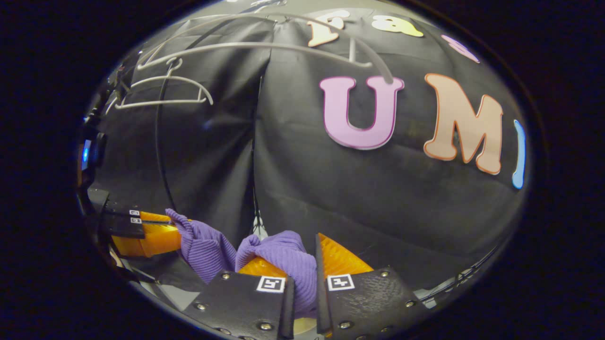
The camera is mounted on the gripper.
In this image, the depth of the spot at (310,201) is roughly 19.5 inches.
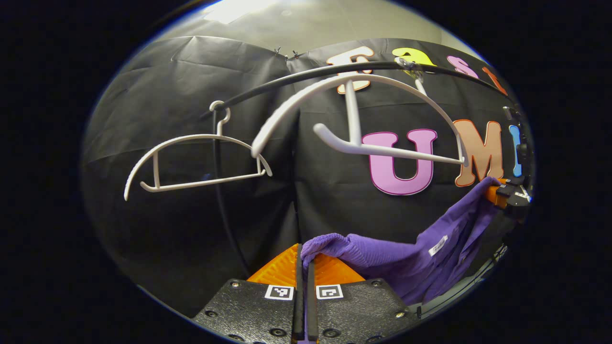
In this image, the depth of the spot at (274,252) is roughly 22.5 inches.
